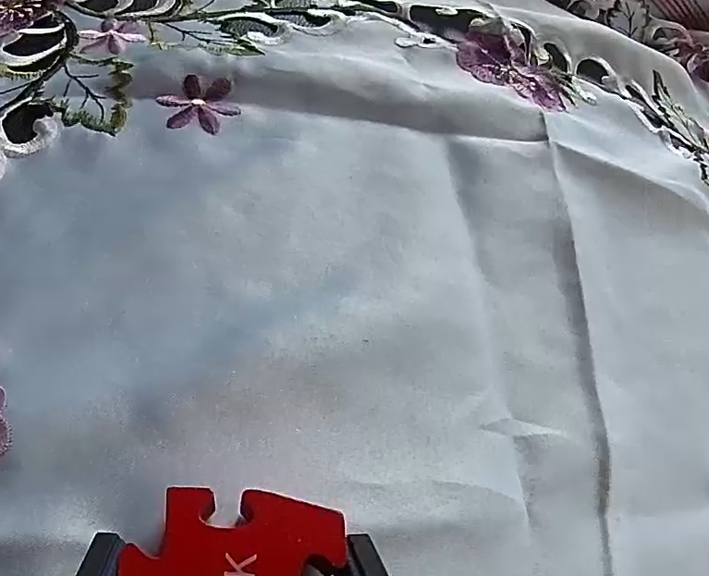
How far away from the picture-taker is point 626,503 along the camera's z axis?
153 mm

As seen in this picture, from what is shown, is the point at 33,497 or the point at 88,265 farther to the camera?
the point at 88,265

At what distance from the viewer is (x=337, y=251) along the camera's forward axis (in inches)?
6.72

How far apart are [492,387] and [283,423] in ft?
0.205

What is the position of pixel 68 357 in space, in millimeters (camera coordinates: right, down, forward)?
(-72, 16, 130)

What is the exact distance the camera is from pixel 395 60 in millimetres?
235

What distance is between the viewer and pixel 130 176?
16.7cm

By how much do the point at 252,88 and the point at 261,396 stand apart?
0.121 metres

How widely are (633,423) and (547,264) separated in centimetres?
6.1

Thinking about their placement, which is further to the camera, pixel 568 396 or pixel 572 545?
pixel 568 396

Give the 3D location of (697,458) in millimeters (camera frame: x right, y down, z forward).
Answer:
(127, 52, 172)

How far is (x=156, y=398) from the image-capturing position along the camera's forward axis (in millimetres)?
131

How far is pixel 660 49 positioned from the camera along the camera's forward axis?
35.4cm

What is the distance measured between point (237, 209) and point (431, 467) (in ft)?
0.307

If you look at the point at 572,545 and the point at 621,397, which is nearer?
the point at 572,545

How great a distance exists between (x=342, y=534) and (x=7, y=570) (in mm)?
76

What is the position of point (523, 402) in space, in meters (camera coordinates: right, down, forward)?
(0.051, 0.031, 0.160)

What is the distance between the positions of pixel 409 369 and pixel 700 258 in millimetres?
172

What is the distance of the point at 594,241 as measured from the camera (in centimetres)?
20.7

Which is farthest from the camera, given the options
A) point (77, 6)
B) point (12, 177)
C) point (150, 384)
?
point (77, 6)

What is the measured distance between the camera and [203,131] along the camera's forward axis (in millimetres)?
185

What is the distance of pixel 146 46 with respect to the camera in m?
0.204

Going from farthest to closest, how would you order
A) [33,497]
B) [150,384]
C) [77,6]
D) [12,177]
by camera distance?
[77,6] → [12,177] → [150,384] → [33,497]
